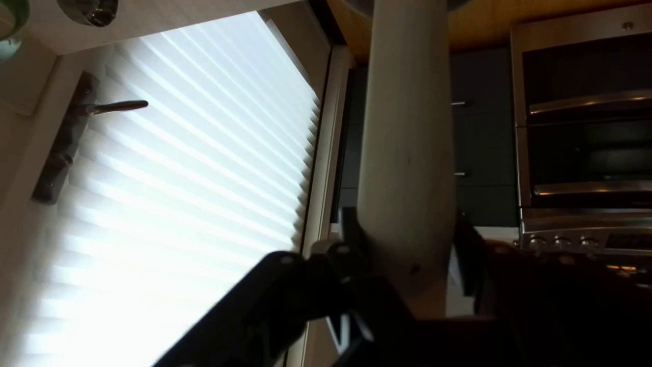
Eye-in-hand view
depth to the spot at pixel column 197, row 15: 431 mm.
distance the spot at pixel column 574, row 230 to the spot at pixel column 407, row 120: 1177 mm.
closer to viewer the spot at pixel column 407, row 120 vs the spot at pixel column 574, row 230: The spot at pixel column 407, row 120.
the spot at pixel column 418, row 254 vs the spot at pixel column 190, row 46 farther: The spot at pixel column 190, row 46.
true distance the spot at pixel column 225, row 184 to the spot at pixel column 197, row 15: 607 mm.
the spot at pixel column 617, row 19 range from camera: 1269 mm.
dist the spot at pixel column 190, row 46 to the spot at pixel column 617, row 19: 1379 mm.
